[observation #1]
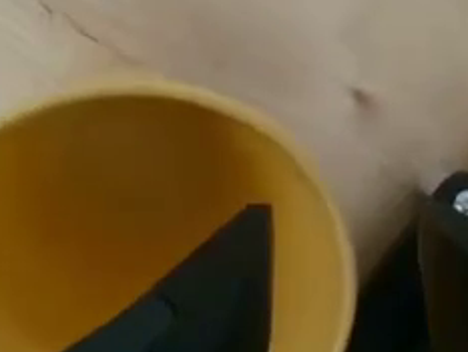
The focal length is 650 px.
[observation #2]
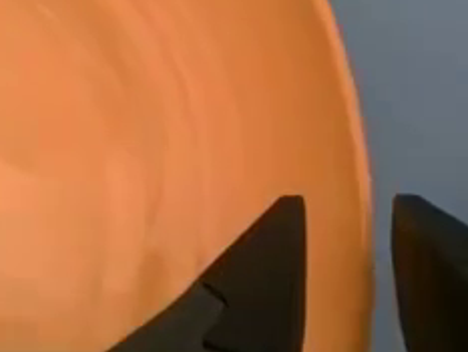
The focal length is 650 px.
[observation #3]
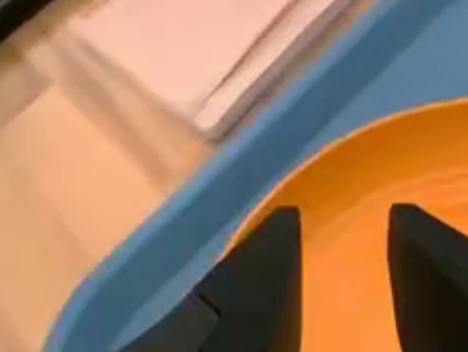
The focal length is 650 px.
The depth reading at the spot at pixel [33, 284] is 339 millimetres.
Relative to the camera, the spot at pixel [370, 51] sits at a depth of 320 millimetres.
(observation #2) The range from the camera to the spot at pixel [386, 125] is 151 millimetres.
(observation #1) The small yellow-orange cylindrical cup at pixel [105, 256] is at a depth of 218 millimetres.
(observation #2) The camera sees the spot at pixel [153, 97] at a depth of 135 millimetres.
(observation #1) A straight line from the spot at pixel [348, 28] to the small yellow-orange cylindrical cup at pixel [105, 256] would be 109 millimetres long.
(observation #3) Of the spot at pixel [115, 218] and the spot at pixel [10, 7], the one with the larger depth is the spot at pixel [10, 7].
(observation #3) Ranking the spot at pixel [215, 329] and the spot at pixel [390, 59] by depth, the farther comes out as the spot at pixel [390, 59].
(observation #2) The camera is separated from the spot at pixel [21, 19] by 142 millimetres.
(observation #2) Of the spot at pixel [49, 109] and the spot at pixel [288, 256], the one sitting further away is the spot at pixel [49, 109].
